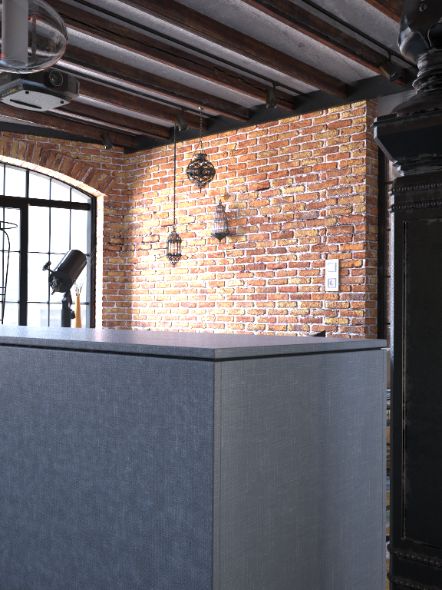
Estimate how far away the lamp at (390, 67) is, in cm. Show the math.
Opposite edges: (383, 60), (396, 80)
Real size: about 16.8 cm
Apparent size = sqrt((396 - 383)^2 + (80 - 60)^2) = 24 px
Focal length: about 680 px
Distance from the camera = focal length * real size / apparent size = 680 * 16.8 / 24 = 476.0 cm
